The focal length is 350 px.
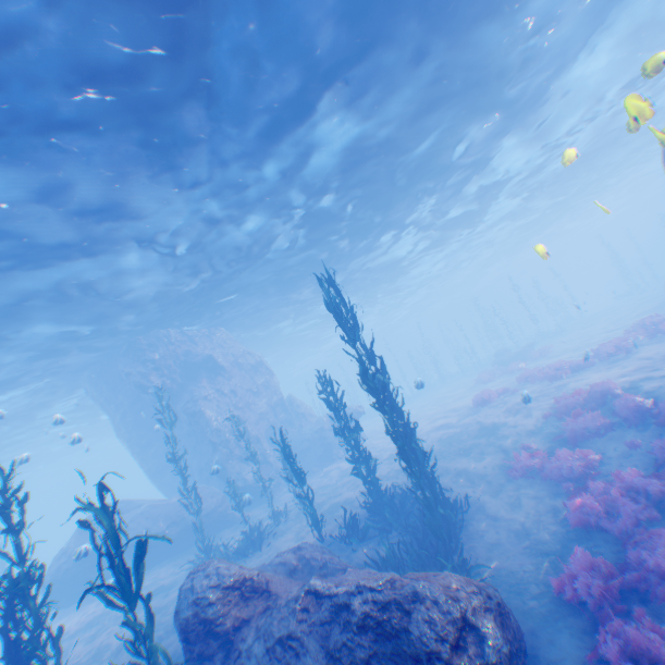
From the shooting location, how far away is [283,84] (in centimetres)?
1014

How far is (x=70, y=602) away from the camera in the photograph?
18.2m

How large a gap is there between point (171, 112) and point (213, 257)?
8.43 m

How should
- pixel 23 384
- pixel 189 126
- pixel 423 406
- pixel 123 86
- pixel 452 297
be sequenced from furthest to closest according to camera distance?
pixel 452 297
pixel 423 406
pixel 23 384
pixel 189 126
pixel 123 86

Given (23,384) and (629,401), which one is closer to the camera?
(629,401)

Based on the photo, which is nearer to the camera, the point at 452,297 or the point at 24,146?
the point at 24,146

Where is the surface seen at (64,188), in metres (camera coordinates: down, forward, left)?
(-4.25, 10.37, 7.90)

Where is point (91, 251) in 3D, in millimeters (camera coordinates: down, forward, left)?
(-3081, 13412, 9172)

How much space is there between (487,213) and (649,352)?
1845cm

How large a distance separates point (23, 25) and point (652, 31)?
2331 cm

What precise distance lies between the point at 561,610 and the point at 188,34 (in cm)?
1452

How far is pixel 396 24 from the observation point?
32.3 ft

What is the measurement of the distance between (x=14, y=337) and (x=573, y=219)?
6124 cm

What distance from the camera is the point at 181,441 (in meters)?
24.5

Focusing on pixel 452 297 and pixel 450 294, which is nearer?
pixel 450 294

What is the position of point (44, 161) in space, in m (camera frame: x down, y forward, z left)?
(-4.56, 9.35, 7.67)

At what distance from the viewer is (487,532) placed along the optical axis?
10053 millimetres

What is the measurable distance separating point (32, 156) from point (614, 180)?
164 ft

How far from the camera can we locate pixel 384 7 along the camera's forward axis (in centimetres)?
924

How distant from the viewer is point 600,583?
6590 mm

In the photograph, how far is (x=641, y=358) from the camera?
48.0 ft

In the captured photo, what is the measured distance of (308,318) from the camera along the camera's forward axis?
37184 millimetres

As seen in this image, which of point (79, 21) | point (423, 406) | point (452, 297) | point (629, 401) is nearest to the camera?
point (79, 21)
